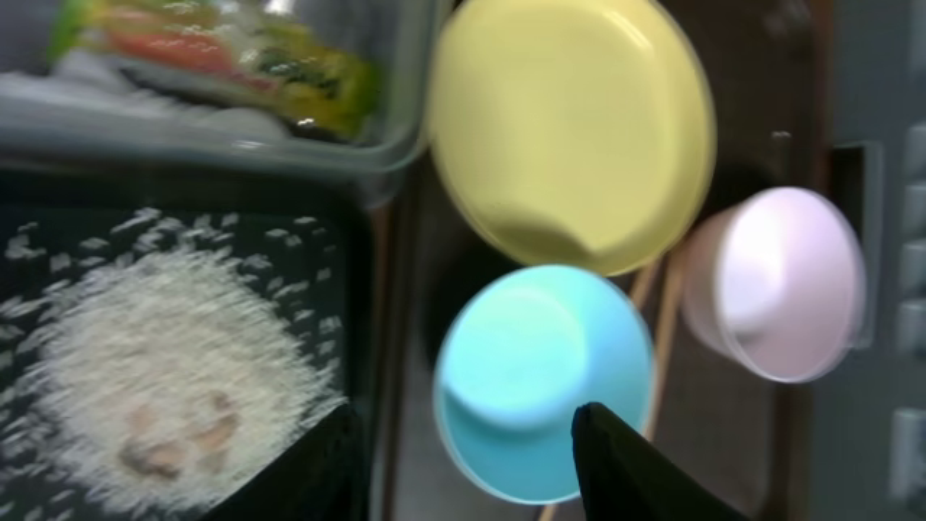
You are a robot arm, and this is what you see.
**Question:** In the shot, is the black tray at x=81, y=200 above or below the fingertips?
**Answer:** above

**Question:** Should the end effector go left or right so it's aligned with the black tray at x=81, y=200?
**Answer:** left

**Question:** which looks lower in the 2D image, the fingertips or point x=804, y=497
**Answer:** point x=804, y=497

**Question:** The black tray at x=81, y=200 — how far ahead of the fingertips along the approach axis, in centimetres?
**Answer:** ~12.7 cm

